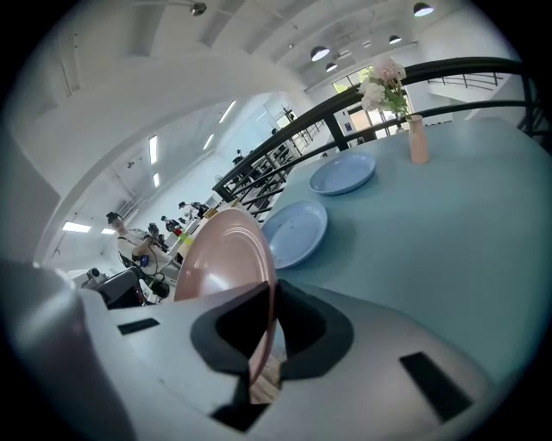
Q1. Depth reading at the point at (385, 294)? Reply in plain English.
A1. Depth: 15.4 cm.

Q2. From the point at (185, 263), how far is the point at (197, 253)? Reply in plain English.
A2. I'd say 3.2 cm.

Q3. Please report the distance between the lens and the point at (345, 243). Reply in plain English.
A3. 26.8 cm from the camera.

Q4. how far away is the point at (244, 159) from the camera in this shot
Reply in plain English.
A4. Its depth is about 105.6 cm.

